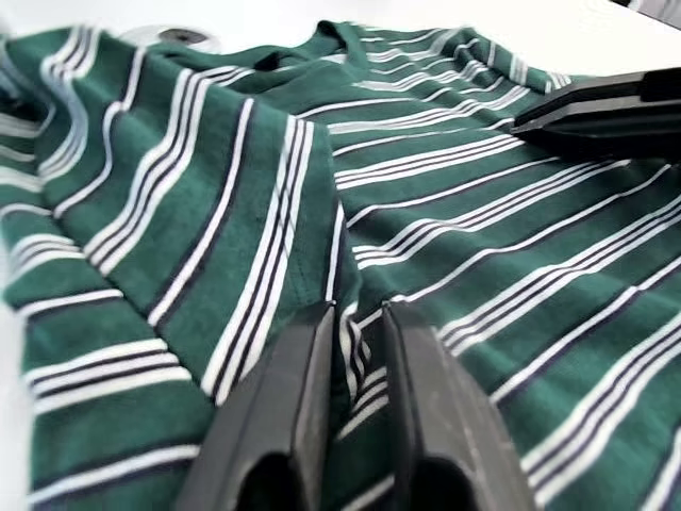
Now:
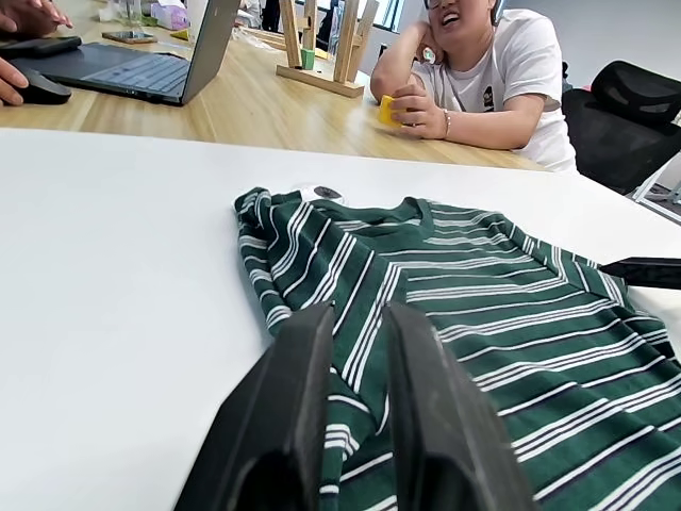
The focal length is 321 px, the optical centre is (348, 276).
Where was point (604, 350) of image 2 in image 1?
[658, 217]
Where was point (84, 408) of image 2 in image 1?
out of view
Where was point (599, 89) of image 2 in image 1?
out of view
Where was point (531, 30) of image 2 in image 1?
out of view
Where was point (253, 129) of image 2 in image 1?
out of view
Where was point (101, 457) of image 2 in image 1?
out of view
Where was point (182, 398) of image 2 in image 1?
out of view
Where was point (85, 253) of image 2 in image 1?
out of view
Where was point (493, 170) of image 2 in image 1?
out of view
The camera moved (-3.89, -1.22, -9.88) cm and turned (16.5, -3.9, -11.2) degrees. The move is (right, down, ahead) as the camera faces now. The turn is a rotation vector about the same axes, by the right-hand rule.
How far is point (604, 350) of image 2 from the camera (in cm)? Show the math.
Same point in image 1: (658, 217)
Lens distortion: small
Without the rotation = (658, 217) rotated by (-16.5, 3.9, 11.2) degrees = (706, 378)
Shift in x = 706 - 604 = 102 px
Pixels from centre = 706 - 348 = 358 px
Depth = (focal length · move right - pixels from centre · move ahead) / shift = (321 · (-3.89) - 358 · (-9.88)) / 102 = (-1248.69 - (-3537.04)) / 102 = 2288.35 / 102 = 22.4 cm
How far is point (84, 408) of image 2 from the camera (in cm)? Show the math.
Same point in image 1: out of view, so can't triangulate
Depth ≈ 13.1 cm
